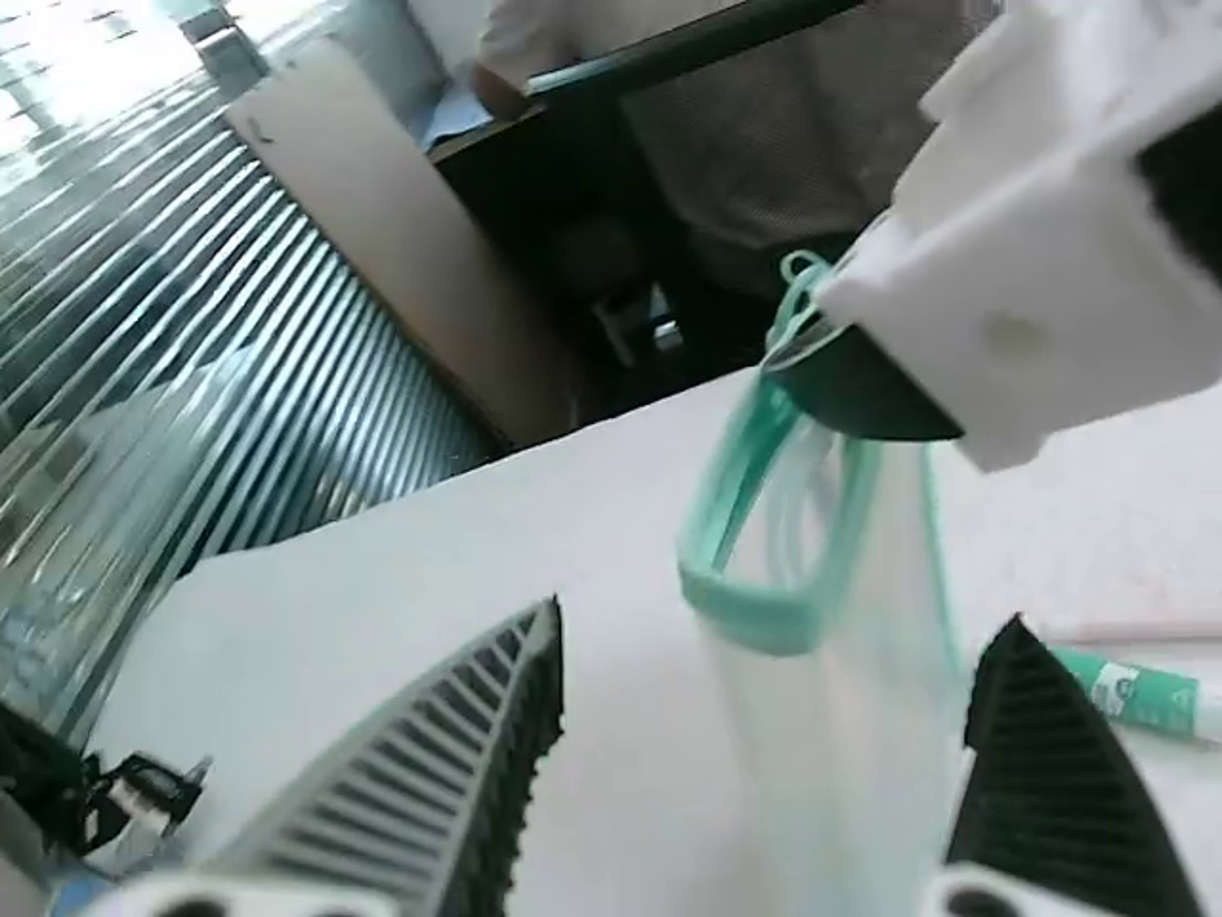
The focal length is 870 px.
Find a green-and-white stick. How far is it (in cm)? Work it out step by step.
Pixel: (1146, 694)
Opposite edges: (1127, 724), (1142, 665)
Size in the image = √((1142 - 1127)² + (724 - 665)²) = 61 px
True size ≈ 2.2 cm
Depth = focal length · true size / size in the image = 870 · 2.2 / 61 = 31.4 cm
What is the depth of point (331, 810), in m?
0.090
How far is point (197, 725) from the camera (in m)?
0.474
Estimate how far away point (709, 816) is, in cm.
33.7
